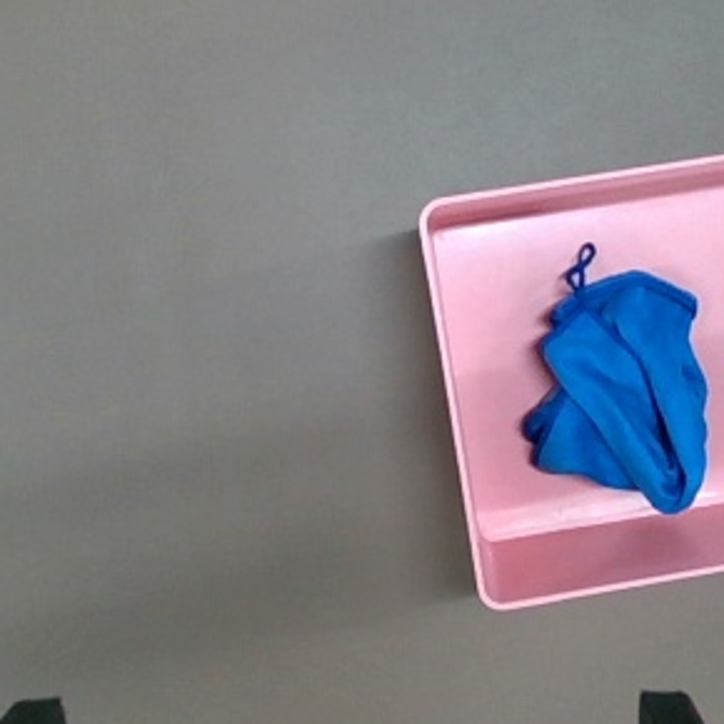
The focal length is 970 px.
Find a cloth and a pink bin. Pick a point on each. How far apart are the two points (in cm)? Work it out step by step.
Cloth: at (620, 388), depth ≈ 60.7 cm
Pink bin: at (712, 557), depth ≈ 58.0 cm
Difference across the image ≈ 11.3 cm
Depth difference = 60.7 − 58.0 = 2.7 cm
Total distance = √(difference across the image² + depth difference²) = √(11.3² + 2.7²) = 11.6 cm
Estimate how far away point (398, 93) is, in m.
0.626
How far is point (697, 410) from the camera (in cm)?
61.2
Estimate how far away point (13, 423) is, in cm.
64.2
